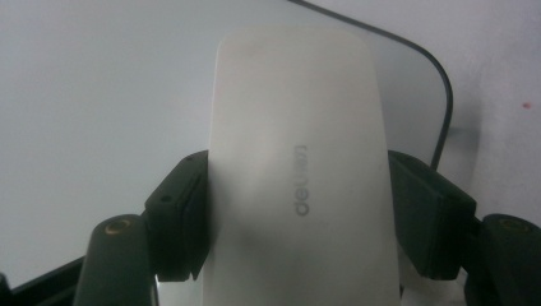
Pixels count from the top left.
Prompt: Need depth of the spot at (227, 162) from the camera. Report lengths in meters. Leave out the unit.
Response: 0.088

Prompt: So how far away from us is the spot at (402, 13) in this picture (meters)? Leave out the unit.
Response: 0.226

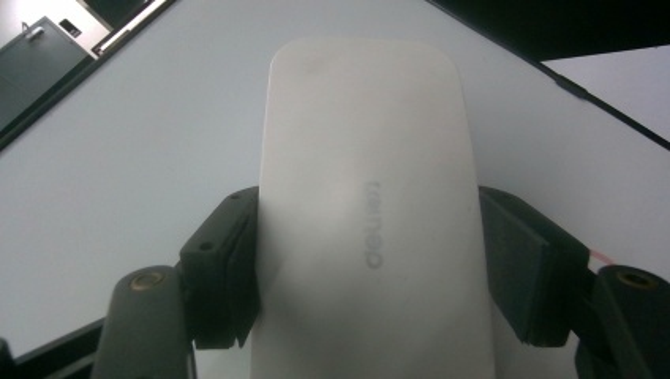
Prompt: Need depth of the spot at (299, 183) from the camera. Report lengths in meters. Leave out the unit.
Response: 0.091

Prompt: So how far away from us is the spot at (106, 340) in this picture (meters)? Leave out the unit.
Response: 0.051

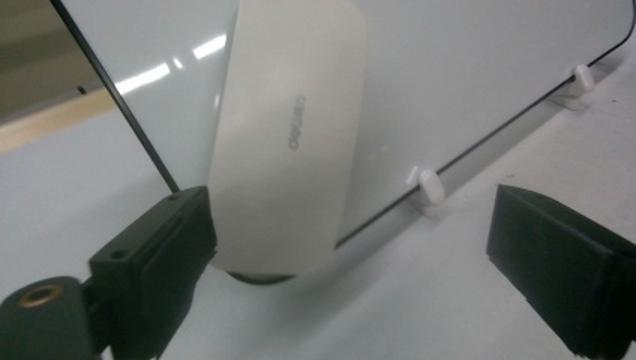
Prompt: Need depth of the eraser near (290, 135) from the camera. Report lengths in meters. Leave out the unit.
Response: 0.137

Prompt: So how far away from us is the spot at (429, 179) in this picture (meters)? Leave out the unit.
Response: 0.198

